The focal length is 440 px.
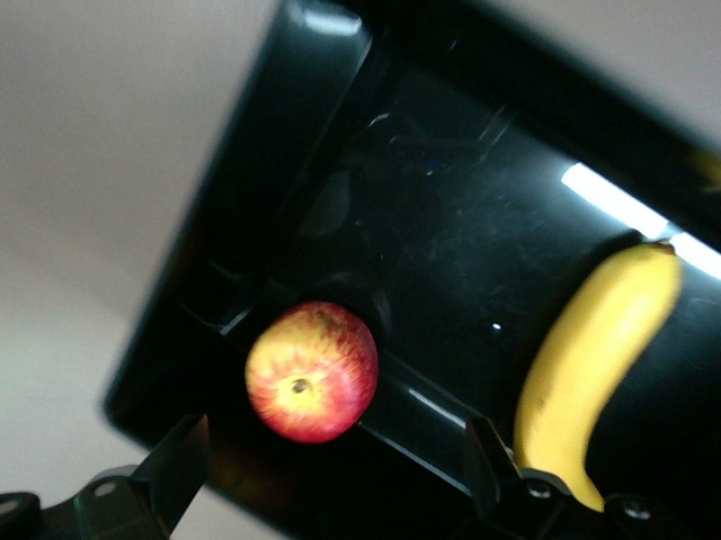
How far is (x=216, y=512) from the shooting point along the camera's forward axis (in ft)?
1.160

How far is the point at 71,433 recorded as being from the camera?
0.358 metres

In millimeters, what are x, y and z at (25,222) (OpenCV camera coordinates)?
(-242, -38, 309)

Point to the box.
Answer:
(417,248)

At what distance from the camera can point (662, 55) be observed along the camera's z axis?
21.5cm

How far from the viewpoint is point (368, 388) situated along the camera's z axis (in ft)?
0.766

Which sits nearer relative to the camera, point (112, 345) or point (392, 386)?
point (392, 386)

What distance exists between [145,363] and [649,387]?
28.6cm

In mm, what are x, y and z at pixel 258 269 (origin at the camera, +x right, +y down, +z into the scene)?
(-68, -3, 283)

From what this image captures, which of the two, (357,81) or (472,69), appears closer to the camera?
(472,69)

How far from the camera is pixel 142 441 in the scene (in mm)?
214

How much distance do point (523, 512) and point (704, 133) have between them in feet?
0.741

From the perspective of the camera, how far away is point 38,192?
300 millimetres

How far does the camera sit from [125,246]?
0.983 feet

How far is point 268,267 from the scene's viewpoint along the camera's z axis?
11.08 inches

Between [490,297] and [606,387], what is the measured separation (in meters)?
0.077

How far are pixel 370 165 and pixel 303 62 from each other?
3.06 inches

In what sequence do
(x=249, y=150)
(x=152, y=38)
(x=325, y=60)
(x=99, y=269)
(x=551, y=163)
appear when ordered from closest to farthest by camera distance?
(x=249, y=150) → (x=325, y=60) → (x=551, y=163) → (x=152, y=38) → (x=99, y=269)
